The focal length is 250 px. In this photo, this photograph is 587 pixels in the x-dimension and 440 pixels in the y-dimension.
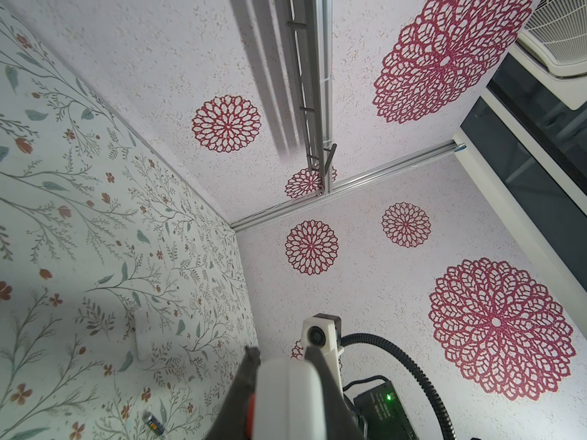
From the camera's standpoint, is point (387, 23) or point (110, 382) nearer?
point (110, 382)

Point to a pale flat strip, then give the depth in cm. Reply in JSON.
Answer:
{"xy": [140, 334], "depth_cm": 32.7}

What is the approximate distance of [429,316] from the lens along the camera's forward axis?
83.7 cm

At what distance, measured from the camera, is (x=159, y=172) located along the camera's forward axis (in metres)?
0.530

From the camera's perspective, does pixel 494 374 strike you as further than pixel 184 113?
Yes

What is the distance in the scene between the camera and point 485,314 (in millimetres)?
819

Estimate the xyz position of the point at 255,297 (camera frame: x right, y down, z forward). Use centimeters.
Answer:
(-14.8, 27.2, 92.2)

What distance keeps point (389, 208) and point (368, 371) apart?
546 millimetres

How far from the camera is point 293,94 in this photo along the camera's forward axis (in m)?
0.597

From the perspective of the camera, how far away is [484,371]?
0.768m

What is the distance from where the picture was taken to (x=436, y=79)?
70.0 centimetres

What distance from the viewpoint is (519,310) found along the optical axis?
32.03 inches

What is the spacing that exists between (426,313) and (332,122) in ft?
2.170

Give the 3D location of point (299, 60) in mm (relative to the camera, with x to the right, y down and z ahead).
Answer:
(9, -252, 412)

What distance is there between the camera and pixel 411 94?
2.363 feet

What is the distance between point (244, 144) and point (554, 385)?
1.098 metres

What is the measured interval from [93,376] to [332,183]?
33.22 inches

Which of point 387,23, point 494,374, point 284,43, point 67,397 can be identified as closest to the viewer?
point 67,397
